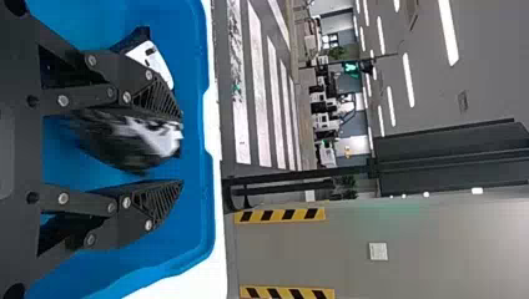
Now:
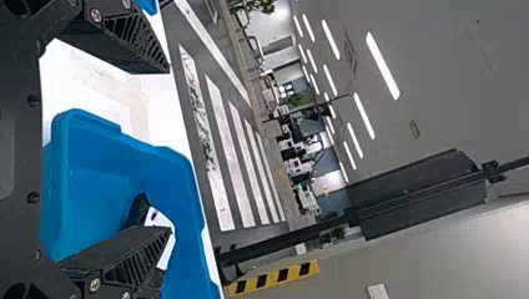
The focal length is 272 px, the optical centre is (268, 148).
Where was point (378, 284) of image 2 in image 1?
[381, 243]
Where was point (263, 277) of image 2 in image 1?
[269, 212]
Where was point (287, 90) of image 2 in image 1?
[331, 41]
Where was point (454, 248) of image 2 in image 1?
[472, 226]
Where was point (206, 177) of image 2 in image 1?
[231, 106]
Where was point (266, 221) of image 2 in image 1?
[282, 165]
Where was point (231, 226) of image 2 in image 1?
[247, 160]
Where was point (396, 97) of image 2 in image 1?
[452, 62]
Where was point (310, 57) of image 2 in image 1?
[364, 7]
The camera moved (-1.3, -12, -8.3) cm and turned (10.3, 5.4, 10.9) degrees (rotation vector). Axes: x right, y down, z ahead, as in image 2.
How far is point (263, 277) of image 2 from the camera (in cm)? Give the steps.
In image 1: (269, 212)
Lens distortion: small
With the camera's turn undone = (269, 212) rotated by (-10.3, -5.4, -10.9) degrees = (260, 267)
Disparity in y = 267 - 277 = -10 px
Pixels from centre = 267 - 148 = 119 px
Depth = (focal length × move down - pixels from centre × move ahead) / disparity = (272 × (-12) - 119 × (-8.3)) / (-10) = (-3264 - (-987.7)) / (-10) = -2276.3 / (-10) = 227.6 cm
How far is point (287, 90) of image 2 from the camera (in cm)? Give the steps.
In image 1: (331, 41)
Lens distortion: small
With the camera's turn undone = (331, 41) rotated by (-10.3, -5.4, -10.9) degrees = (287, 88)
Disparity in y = 88 - 90 = -2 px, too small to triangulate
Estimated depth ≈ 798.5 cm
